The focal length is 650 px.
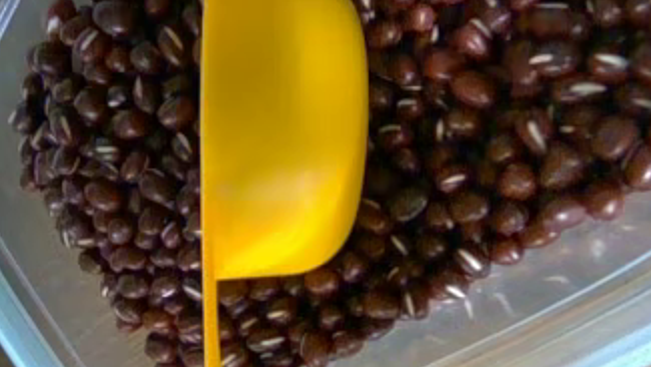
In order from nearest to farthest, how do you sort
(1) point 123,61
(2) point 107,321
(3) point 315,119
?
1. (3) point 315,119
2. (1) point 123,61
3. (2) point 107,321

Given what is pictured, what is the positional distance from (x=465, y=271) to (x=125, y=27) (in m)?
0.08

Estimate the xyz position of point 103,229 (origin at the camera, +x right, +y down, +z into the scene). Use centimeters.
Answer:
(-5.2, 1.1, 14.7)

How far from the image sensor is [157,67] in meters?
0.13

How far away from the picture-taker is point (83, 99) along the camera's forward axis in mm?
138

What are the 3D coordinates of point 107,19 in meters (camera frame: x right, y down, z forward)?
(-0.045, -0.034, 0.131)

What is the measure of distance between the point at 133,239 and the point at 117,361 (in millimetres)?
32

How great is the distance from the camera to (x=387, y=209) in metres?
0.13

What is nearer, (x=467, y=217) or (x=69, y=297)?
(x=467, y=217)

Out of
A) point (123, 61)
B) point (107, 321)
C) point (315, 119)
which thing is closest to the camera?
point (315, 119)

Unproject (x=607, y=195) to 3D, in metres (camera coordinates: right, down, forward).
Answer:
(0.043, 0.002, 0.107)

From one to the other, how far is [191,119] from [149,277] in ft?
0.13

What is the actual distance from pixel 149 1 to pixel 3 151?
5.5cm

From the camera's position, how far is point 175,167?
0.14 metres

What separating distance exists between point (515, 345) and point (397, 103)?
5.5 cm

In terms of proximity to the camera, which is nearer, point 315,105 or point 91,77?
point 315,105

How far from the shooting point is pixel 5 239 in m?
0.15

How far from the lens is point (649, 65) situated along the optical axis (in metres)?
0.10

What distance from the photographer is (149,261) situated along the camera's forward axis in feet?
0.48

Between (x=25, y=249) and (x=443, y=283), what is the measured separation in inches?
3.89

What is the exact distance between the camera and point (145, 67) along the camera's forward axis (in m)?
0.13

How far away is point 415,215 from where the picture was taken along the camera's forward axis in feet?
0.42

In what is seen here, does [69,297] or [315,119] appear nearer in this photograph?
[315,119]
